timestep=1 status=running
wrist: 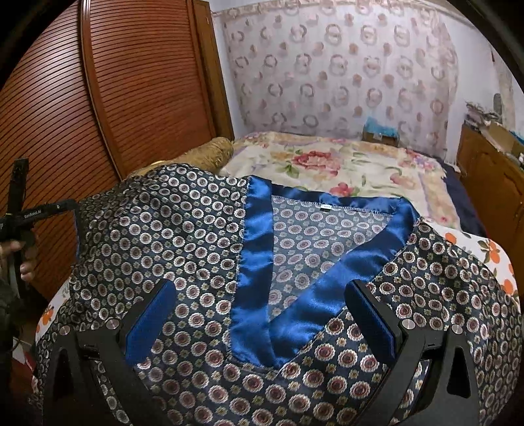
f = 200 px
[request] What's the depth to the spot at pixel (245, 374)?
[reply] Around 11.9 centimeters
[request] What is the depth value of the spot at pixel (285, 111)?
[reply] Around 167.1 centimeters
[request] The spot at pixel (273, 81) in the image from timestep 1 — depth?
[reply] Around 154.3 centimeters
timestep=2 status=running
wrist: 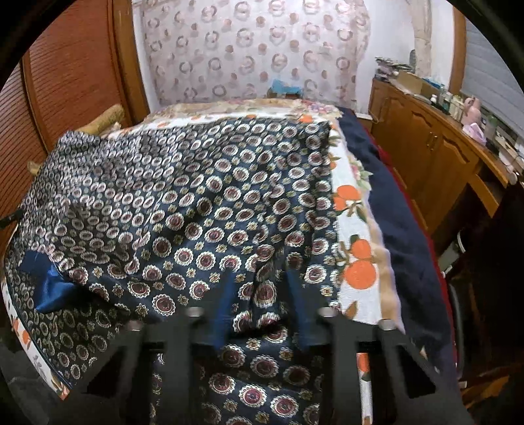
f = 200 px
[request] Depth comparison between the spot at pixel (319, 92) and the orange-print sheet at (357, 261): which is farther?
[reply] The spot at pixel (319, 92)
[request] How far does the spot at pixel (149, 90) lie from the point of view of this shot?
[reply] Around 158.0 centimeters
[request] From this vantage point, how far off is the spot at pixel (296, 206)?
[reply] Around 19.0 centimeters
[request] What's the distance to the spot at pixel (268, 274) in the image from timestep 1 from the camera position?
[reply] Around 20.0 centimeters
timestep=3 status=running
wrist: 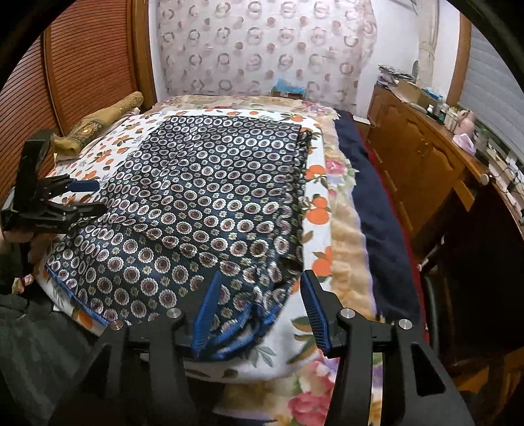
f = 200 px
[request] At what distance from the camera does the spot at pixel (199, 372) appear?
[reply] Around 11.1 centimeters
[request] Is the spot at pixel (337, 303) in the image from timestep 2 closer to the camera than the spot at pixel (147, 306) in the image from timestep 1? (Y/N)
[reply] N
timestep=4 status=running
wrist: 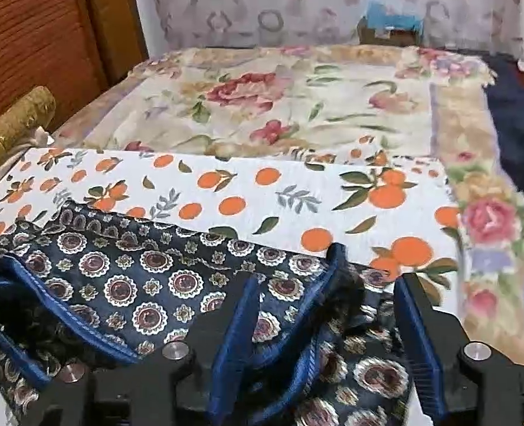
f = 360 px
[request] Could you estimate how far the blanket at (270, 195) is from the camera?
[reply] Around 27.2 centimeters
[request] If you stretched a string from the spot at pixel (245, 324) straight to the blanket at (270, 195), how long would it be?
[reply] Around 17.9 centimeters
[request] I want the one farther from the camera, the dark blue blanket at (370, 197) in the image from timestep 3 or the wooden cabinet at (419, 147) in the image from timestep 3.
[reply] The wooden cabinet
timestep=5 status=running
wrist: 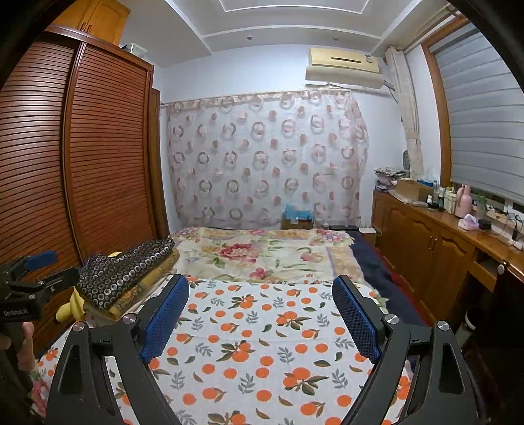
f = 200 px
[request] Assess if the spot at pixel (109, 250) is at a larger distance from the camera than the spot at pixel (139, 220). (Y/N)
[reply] N
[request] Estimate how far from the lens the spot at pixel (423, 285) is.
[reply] Around 95.8 centimeters
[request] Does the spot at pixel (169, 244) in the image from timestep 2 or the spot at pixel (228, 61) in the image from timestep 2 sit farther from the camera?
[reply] The spot at pixel (228, 61) in the image from timestep 2
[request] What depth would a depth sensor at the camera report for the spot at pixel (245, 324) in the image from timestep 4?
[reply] Around 10.0 centimeters
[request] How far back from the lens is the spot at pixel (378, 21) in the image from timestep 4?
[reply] Around 151.4 centimeters
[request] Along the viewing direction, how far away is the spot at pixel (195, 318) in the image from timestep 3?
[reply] Around 7.2 centimeters
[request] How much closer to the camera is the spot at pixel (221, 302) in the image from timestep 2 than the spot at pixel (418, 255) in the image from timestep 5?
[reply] 98.5 centimeters
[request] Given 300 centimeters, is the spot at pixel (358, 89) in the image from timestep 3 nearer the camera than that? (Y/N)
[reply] Y
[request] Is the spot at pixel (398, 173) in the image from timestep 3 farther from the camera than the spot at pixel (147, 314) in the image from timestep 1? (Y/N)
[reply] Y
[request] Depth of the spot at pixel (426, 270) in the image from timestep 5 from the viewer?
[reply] Around 95.0 centimeters
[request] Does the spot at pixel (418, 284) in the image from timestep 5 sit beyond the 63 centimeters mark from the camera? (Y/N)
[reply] Y
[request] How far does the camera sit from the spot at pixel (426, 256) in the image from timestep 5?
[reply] Around 96.7 centimeters
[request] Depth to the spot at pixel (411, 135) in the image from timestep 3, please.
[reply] Around 98.6 centimeters
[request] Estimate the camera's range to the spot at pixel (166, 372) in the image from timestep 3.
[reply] Around 4.4 centimeters
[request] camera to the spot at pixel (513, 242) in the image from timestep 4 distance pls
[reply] Around 48.3 centimeters
